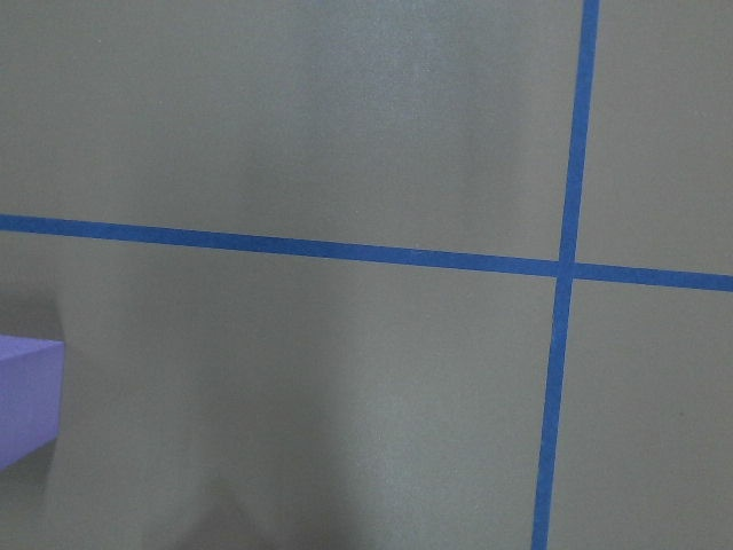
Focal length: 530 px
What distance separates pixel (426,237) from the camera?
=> roughly 33.0 cm
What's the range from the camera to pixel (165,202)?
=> roughly 33.0 cm
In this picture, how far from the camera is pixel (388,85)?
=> roughly 32.8 cm
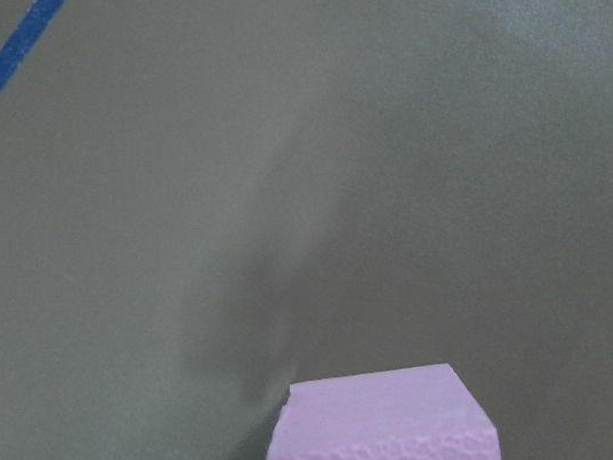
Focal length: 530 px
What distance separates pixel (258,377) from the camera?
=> roughly 20.4 cm
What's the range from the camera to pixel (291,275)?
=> roughly 20.3 cm
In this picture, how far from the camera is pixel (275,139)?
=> roughly 20.4 cm
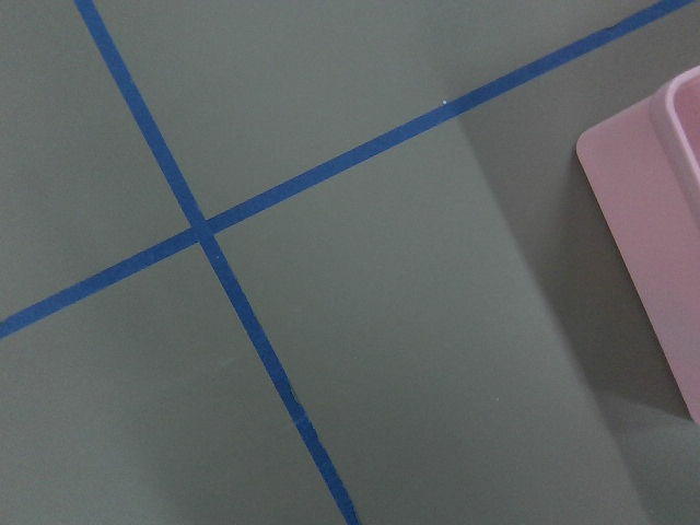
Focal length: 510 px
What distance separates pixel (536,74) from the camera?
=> roughly 33.9 cm
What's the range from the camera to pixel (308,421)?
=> roughly 33.7 cm
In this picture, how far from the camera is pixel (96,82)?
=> roughly 31.2 cm
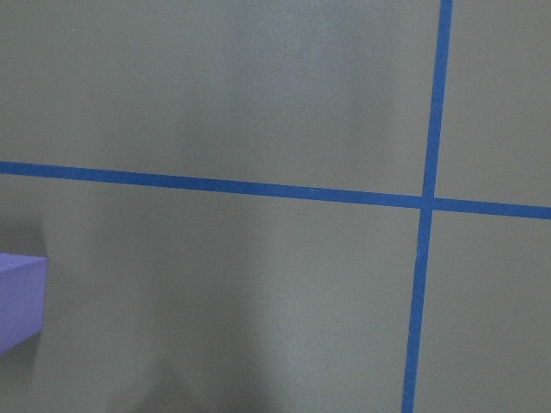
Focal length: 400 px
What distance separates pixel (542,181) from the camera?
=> roughly 32.8 cm
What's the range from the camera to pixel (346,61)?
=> roughly 32.7 cm
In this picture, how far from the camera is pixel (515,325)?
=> roughly 33.1 cm
